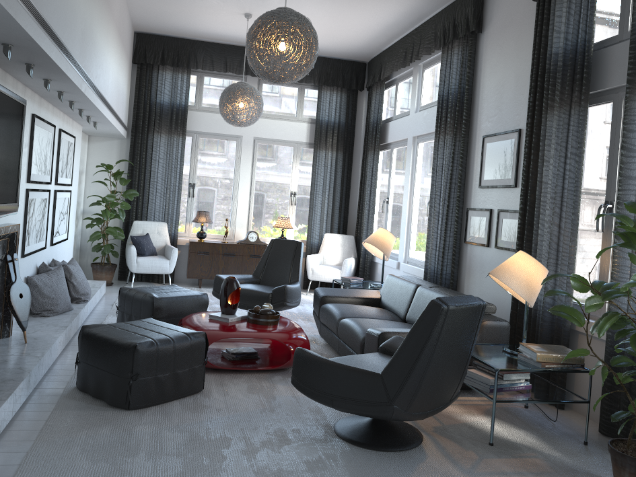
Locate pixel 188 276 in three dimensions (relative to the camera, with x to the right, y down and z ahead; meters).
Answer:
(-1.67, 0.49, 7.72)

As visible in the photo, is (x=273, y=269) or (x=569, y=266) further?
(x=273, y=269)

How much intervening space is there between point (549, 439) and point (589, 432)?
34cm

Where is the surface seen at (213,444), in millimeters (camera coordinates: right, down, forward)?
(-508, 1000, 2952)

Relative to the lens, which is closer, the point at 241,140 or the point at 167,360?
the point at 167,360

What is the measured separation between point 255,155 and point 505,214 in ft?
14.1

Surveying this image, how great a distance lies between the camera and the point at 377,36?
7153 millimetres

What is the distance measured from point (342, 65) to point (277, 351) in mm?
4914

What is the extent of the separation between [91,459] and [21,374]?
0.90 meters

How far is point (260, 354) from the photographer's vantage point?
4.66 meters

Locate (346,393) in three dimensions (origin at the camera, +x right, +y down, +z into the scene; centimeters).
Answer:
(14, 75, 293)

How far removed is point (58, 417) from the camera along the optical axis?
10.3 ft

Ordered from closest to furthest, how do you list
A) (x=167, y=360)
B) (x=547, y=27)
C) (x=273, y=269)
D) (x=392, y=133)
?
(x=167, y=360), (x=547, y=27), (x=273, y=269), (x=392, y=133)

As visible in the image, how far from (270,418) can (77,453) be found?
3.39 feet

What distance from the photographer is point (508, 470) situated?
9.60 feet

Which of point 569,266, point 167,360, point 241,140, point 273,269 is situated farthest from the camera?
point 241,140

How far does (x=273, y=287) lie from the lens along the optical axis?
587 centimetres

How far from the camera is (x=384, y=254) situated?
616 cm

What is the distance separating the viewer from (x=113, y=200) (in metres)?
7.11

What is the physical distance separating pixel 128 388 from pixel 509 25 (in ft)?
13.4

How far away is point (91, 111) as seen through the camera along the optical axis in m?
5.29

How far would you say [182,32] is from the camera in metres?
7.60

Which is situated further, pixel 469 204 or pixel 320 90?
pixel 320 90
